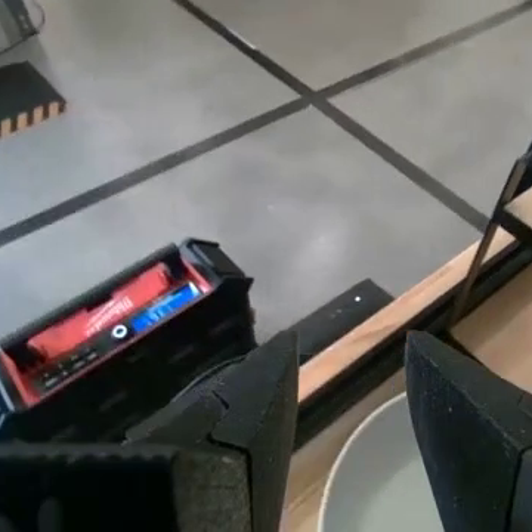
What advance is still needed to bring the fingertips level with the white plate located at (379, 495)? 129mm
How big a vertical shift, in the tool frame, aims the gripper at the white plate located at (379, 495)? down: 173mm
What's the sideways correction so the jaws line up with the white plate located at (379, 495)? right: 28mm
